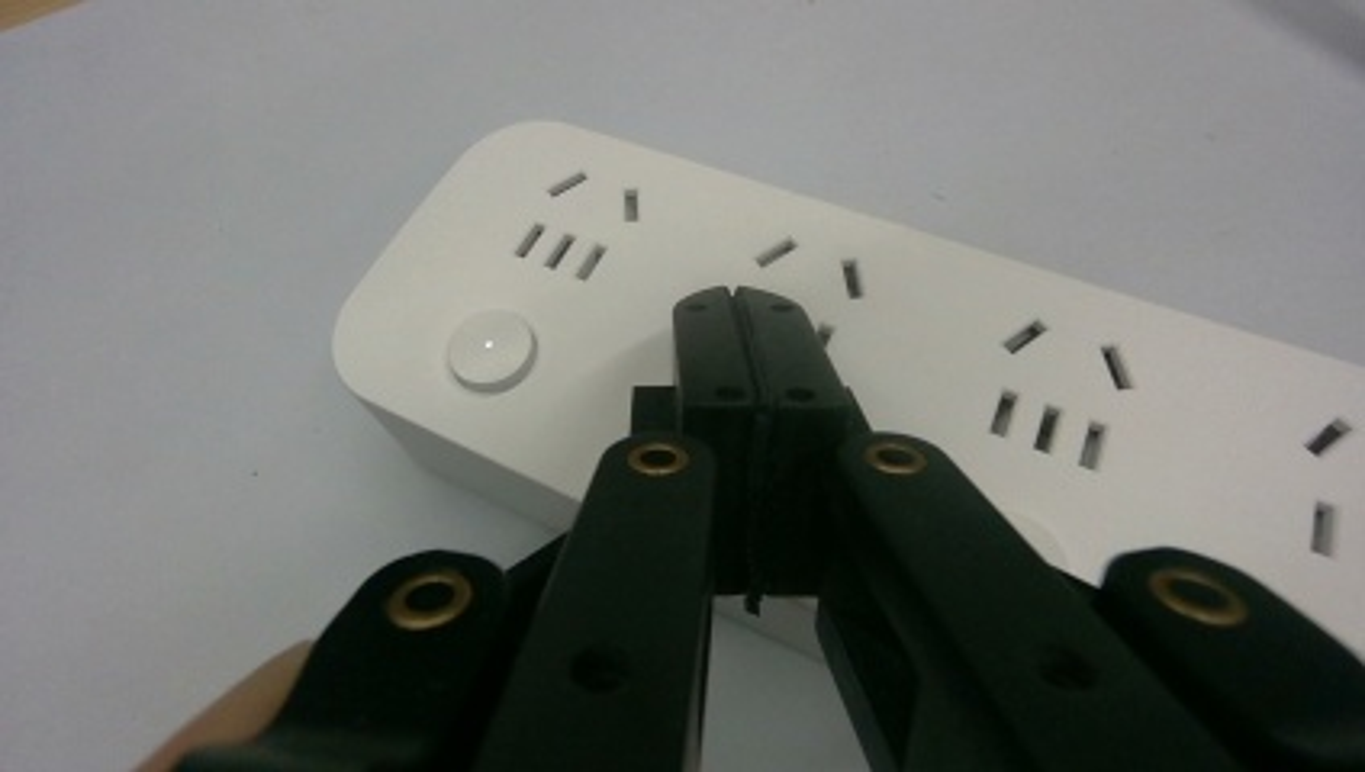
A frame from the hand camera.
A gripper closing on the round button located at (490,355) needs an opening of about 15 mm.
